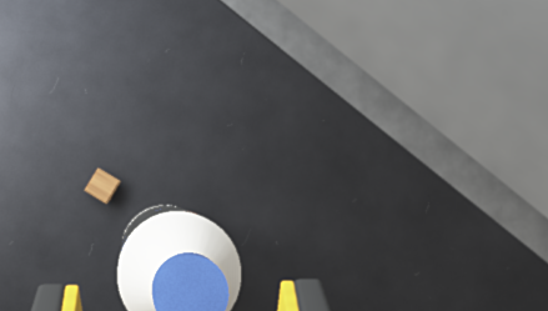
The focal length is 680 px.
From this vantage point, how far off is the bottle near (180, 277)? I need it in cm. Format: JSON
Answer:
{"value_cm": 26.5}
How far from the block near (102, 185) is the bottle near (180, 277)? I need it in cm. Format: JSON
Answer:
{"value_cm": 17.9}
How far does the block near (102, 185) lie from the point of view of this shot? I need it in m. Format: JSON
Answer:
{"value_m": 0.426}
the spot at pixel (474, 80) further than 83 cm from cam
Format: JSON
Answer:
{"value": true}
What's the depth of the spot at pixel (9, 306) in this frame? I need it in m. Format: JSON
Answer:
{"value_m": 0.427}
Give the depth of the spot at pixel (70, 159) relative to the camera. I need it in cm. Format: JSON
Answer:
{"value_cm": 43.9}
